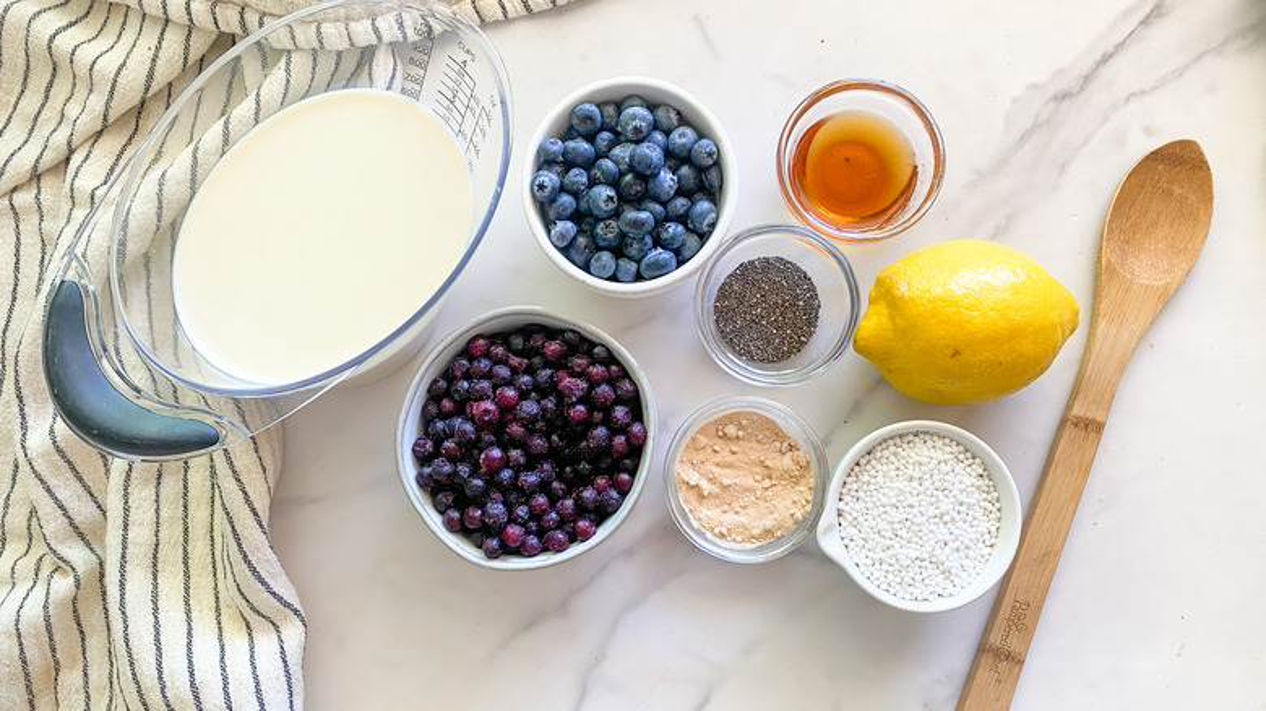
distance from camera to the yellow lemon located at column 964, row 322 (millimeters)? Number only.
525
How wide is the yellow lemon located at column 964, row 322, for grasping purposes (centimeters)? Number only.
6.7
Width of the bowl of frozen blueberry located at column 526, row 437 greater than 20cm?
no
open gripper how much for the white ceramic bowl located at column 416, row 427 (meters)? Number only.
0.111
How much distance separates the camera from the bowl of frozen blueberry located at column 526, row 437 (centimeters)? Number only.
54.3
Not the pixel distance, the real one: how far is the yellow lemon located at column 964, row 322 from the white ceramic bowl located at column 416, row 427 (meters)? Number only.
0.234
